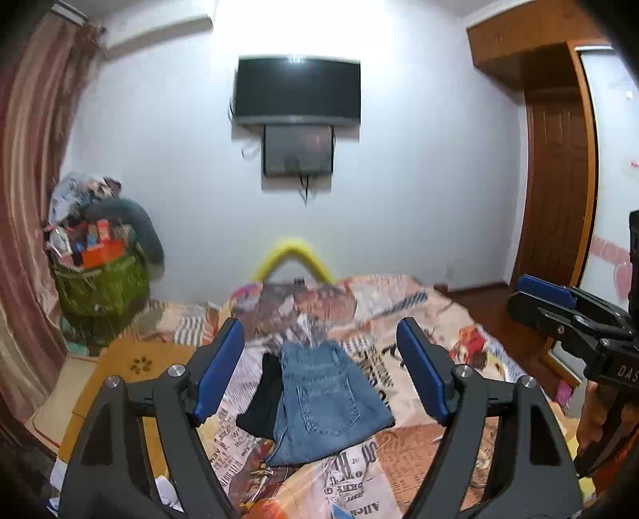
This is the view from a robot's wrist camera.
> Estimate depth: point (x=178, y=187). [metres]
1.27
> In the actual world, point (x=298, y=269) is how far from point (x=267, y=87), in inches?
45
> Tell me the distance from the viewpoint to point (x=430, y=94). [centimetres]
132
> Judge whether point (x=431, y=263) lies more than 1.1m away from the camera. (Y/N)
Y
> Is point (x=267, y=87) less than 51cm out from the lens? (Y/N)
N
